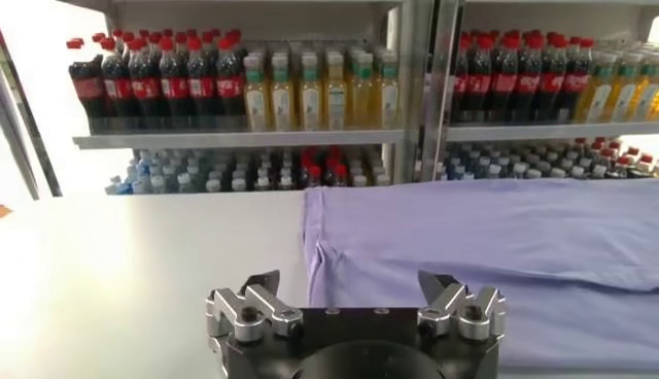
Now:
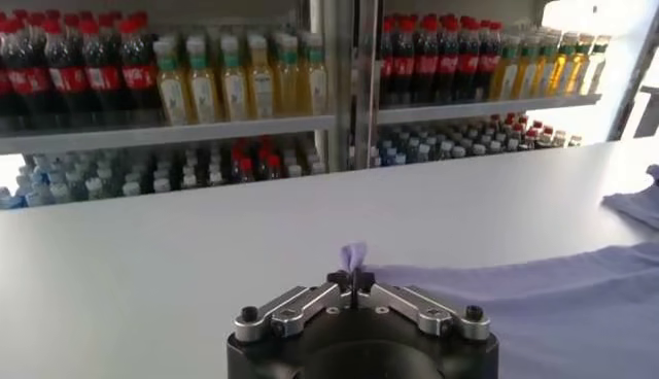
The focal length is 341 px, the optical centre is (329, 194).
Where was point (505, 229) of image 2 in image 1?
[562, 257]
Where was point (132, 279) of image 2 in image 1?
[213, 260]
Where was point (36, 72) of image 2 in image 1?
[151, 82]
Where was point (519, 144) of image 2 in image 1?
[607, 171]
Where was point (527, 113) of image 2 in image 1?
[621, 138]
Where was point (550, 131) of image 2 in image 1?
[649, 159]
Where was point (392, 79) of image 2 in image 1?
[466, 97]
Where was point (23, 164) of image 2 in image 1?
[132, 157]
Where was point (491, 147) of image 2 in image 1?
[572, 173]
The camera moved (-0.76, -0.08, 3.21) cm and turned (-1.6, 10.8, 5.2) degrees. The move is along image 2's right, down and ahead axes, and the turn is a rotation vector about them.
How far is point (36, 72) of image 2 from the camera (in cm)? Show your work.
Match in image 1: (151, 82)
Lens distortion: small
Corrected for the turn = (151, 82) rotated by (1.6, -10.8, -5.2) degrees = (45, 78)
Disparity in x = 45 - 36 = 9 px, too small to triangulate
Depth by eye: about 72.6 cm
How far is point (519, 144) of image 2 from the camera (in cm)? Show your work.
Match in image 1: (607, 171)
Lens distortion: small
Corrected for the turn = (607, 171) rotated by (1.6, -10.8, -5.2) degrees = (511, 145)
Disparity in x = 511 - 519 = -8 px, too small to triangulate
Depth by eye: about 118.9 cm
